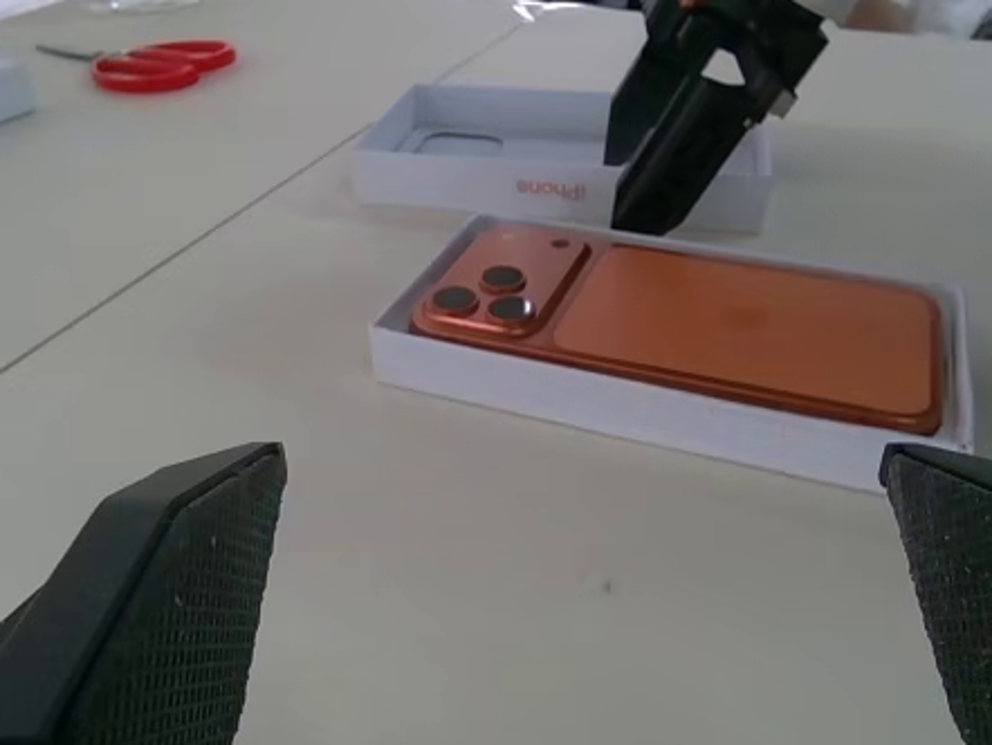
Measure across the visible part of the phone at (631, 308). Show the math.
Real size ≈ 15.7 cm
Edge pixels: (443, 274), (942, 365)
Size in pixels = √((942 - 443)² + (365 - 274)²) = 507 px
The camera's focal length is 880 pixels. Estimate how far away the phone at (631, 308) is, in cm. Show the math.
Distance = focal length · real size / size in pixels = 880 · 15.7 / 507 = 27.3 cm
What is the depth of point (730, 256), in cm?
30.5
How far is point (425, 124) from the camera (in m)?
0.458
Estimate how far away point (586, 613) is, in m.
0.207
